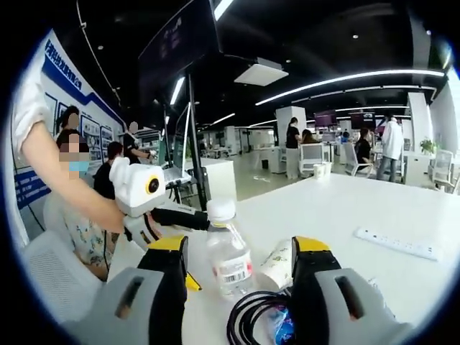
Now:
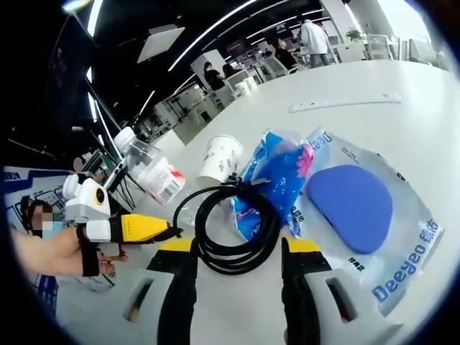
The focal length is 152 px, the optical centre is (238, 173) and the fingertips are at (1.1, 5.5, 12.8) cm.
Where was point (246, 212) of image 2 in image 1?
[284, 321]
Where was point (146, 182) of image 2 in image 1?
[220, 265]
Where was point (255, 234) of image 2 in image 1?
[283, 341]
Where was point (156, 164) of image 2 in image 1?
[239, 256]
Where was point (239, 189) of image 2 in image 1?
[289, 297]
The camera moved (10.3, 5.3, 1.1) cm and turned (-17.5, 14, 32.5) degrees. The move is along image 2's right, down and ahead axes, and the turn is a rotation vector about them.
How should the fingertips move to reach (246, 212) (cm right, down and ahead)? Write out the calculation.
In image 1: (284, 321)
Lens distortion: too large to triangulate
Depth by eye ≈ 17.0 cm
Right of the camera ≈ 1.0 cm
Down from the camera ≈ 4.5 cm
From the fingertips = (right, down, depth) - fingertips = (1.0, 4.5, 17.0) - (1.1, 5.5, 12.8) = (-0.1, -1.0, 4.2) cm
Between the fingers? no
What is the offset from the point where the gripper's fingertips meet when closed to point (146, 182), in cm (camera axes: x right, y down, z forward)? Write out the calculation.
In image 1: (220, 265)
Lens distortion: too large to triangulate
Depth by eye ≈ 16.8 cm
Right of the camera ≈ -11.6 cm
Down from the camera ≈ 1.2 cm
From the fingertips = (right, down, depth) - fingertips = (-11.6, 1.2, 16.8) - (1.1, 5.5, 12.8) = (-12.7, -4.3, 4.0) cm
Between the fingers? no
